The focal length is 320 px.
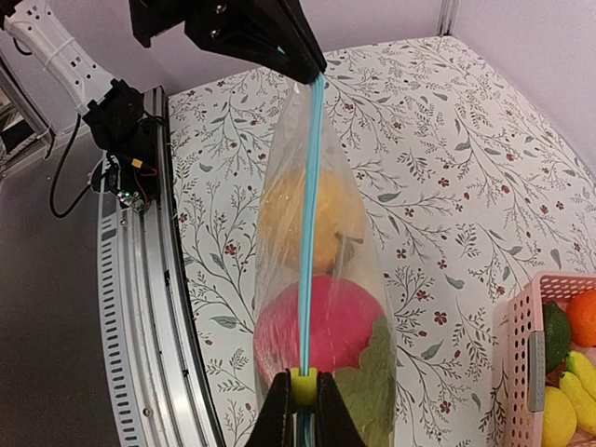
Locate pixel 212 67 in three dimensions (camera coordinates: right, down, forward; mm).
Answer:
(-188, -336, 620)

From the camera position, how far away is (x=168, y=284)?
387 millimetres

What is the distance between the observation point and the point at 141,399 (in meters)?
0.306

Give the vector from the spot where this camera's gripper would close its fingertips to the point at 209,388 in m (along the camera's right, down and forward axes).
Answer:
(-0.104, 0.138, 0.225)

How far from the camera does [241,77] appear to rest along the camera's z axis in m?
0.590

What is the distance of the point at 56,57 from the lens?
29.1cm

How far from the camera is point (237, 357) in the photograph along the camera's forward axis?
0.331 m

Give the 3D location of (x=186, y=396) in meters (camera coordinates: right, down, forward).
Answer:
(-0.128, 0.199, 0.310)

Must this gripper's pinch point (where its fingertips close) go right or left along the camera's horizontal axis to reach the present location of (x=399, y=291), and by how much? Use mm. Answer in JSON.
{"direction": "right", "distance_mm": 116}

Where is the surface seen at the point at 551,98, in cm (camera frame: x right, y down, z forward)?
(51.4, -25.1, 47.0)

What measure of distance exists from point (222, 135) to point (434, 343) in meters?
0.440

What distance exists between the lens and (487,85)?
1.771ft

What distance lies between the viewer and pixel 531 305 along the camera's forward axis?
0.268 metres

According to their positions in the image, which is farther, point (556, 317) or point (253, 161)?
point (253, 161)

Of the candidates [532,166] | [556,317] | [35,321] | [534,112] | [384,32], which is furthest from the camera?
[384,32]

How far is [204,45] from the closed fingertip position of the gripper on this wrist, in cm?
18.5

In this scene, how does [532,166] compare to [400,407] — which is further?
[532,166]

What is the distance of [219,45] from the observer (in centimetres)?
16.3

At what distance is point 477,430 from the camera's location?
0.857 feet

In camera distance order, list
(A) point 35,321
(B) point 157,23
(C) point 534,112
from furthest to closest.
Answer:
(C) point 534,112
(A) point 35,321
(B) point 157,23

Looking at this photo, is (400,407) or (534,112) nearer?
(400,407)

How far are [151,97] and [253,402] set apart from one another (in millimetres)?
605

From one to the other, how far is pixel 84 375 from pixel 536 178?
73.7 centimetres

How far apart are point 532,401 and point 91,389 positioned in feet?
1.641

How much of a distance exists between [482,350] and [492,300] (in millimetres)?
65

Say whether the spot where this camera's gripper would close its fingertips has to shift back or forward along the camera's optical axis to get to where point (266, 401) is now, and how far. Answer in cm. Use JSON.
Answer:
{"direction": "back", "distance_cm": 1.9}
